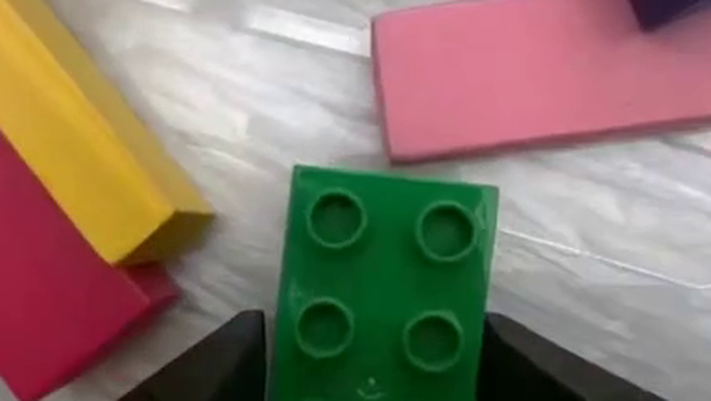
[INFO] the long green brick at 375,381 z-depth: 9 cm
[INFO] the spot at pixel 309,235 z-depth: 9 cm
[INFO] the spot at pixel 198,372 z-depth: 8 cm
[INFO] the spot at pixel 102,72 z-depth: 11 cm
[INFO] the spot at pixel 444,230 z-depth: 9 cm
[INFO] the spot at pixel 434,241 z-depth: 9 cm
